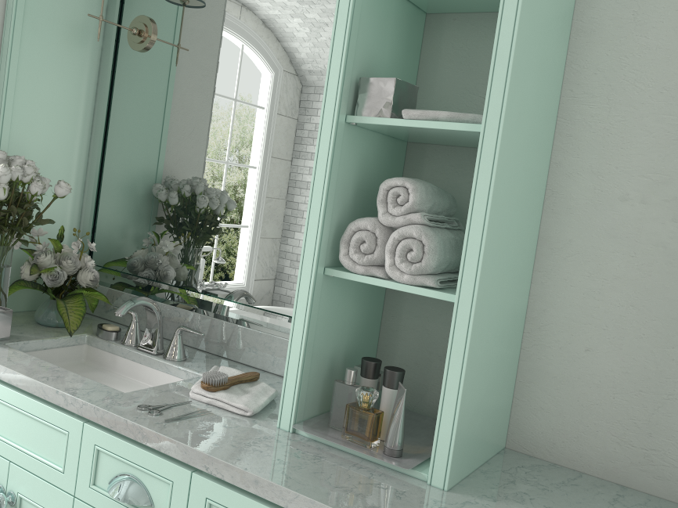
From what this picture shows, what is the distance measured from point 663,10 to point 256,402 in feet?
5.02

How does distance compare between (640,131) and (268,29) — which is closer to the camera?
(640,131)

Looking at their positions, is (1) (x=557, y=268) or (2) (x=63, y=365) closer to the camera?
(1) (x=557, y=268)

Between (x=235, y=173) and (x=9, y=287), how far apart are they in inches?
37.8

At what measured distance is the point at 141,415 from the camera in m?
1.85

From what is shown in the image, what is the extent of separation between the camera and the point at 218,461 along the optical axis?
1.64m

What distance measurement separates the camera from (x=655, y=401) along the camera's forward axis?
184 cm

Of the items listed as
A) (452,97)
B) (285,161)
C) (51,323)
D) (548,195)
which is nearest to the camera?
(548,195)

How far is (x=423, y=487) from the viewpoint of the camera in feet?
5.47

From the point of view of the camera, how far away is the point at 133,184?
2.82 metres

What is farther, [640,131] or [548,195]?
[548,195]

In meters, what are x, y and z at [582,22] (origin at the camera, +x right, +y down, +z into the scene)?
(0.67, -0.64, 1.92)

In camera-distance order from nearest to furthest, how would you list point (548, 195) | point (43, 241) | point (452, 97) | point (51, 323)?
point (548, 195) < point (452, 97) < point (51, 323) < point (43, 241)

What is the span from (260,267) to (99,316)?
2.83 feet

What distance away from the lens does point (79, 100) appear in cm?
286

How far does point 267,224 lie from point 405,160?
58 cm

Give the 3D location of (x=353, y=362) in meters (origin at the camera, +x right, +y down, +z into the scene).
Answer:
(0.04, 0.33, 2.12)

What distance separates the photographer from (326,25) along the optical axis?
2.34 metres

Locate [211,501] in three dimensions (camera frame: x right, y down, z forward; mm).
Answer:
(-303, 587, 1662)

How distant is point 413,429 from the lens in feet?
6.61

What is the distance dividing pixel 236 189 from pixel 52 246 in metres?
0.91

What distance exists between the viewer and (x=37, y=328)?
8.45 ft

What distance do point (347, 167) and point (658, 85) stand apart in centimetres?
84
